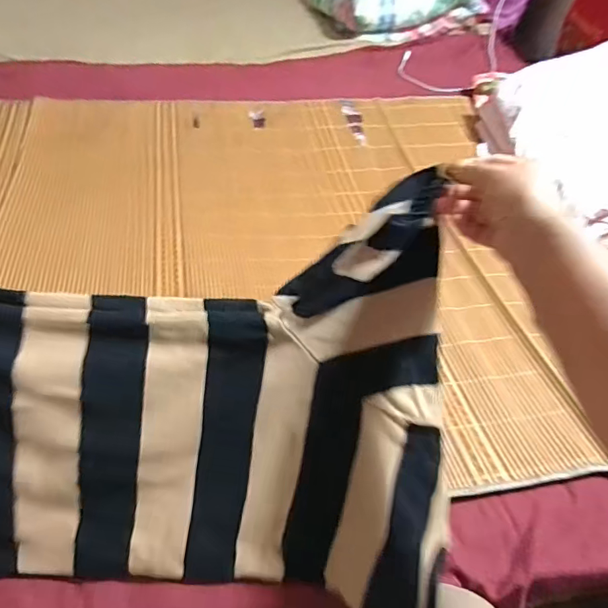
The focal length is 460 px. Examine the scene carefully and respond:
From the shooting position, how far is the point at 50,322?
1.292 feet

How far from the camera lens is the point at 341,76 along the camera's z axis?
1349 mm

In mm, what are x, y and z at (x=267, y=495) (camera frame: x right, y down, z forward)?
(-37, 194, 437)

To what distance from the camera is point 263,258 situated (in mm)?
776

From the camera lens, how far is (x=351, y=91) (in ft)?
4.263

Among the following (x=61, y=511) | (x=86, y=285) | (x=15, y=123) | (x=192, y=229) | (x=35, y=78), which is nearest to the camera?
(x=61, y=511)

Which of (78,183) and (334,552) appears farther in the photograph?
(78,183)

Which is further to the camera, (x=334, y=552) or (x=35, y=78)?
(x=35, y=78)

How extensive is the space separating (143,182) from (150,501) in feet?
2.171

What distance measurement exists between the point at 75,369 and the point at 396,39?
1.413m

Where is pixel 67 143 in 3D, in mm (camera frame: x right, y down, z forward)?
(-482, -319, 948)

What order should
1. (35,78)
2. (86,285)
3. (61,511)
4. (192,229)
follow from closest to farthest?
(61,511) < (86,285) < (192,229) < (35,78)

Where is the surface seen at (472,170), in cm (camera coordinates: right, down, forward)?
(15.2, -11.8, 45.6)

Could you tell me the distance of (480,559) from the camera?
0.478 m

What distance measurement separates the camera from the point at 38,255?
702 millimetres

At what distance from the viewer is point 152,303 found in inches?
17.14

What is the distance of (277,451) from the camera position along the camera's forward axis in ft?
1.465

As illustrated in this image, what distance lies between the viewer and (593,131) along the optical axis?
977 mm

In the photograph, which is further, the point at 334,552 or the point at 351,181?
the point at 351,181

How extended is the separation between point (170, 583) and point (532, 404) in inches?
19.29

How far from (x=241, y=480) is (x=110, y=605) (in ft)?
0.542

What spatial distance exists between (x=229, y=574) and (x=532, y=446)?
388 mm

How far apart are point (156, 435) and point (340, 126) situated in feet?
2.909
